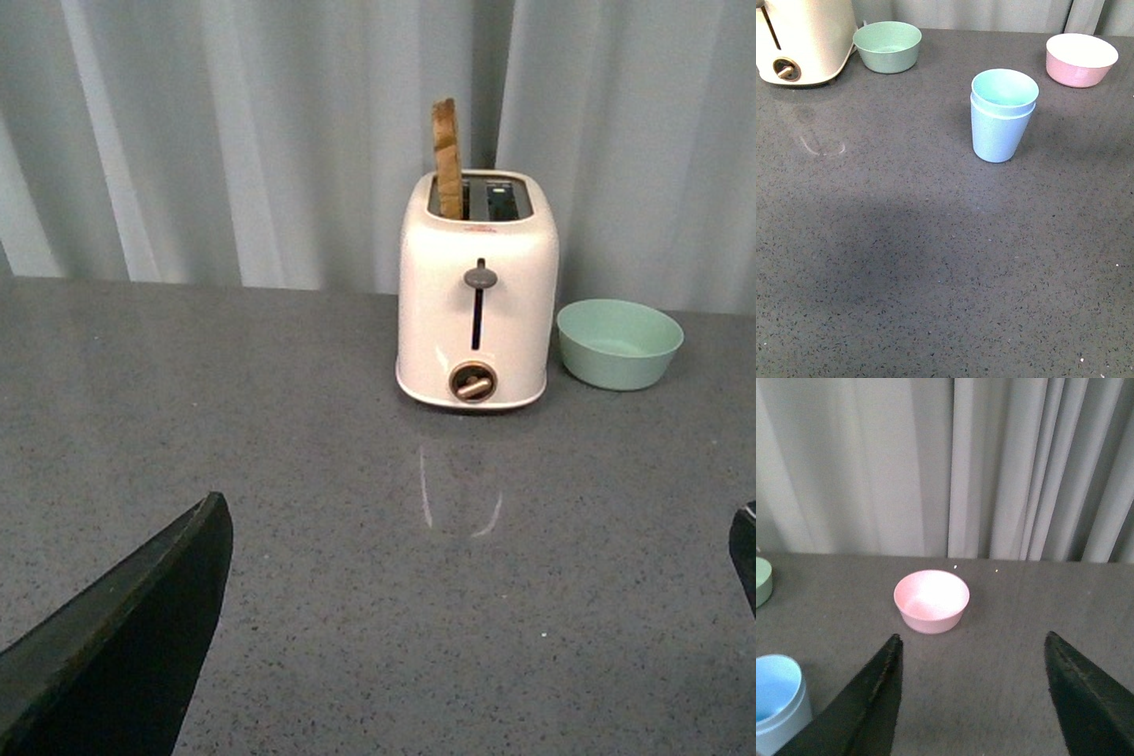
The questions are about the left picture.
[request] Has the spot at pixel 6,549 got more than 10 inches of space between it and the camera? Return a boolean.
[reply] True
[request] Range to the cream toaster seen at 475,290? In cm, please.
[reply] The depth is 47.1 centimeters.
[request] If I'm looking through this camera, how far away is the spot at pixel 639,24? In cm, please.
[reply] Somewhere near 58.7 centimeters.
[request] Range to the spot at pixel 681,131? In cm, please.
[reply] It's 62.5 centimeters away.
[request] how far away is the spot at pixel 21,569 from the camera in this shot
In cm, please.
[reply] The spot at pixel 21,569 sits about 41.9 centimeters away.
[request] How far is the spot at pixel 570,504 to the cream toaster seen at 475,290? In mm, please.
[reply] Best guess: 174 millimeters.
